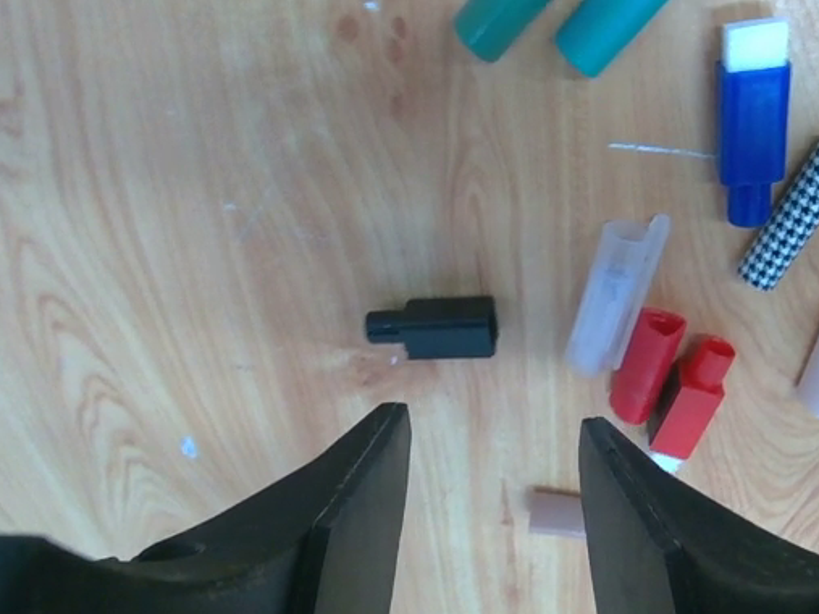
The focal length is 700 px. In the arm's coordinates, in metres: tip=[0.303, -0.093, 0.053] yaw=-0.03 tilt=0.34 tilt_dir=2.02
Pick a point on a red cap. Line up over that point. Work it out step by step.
Red cap: at (693, 395)
Where the gripper would land: (519, 320)
Error right in the picture ≈ 0.045 m
Error up in the picture ≈ -0.011 m
Picture right, in the arm's axes = (cos(yaw), sin(yaw)) = (cos(-0.03), sin(-0.03)) = (1.000, -0.030)
Picture up, in the arm's axes = (-sin(yaw), cos(yaw)) = (0.030, 1.000)
Move = error right · picture right + error up · picture up = 0.045 · (1.000, -0.030) + (-0.011) · (0.030, 1.000) = (0.045, -0.012) m
Goal = tip + move = (0.303, -0.093) + (0.045, -0.012) = (0.348, -0.105) m
Length of the move = √(0.045² + (-0.012)²) = 0.047 m
Lined up to begin with (within 0.02 m)? 0.047 ≥ 0.02, so no
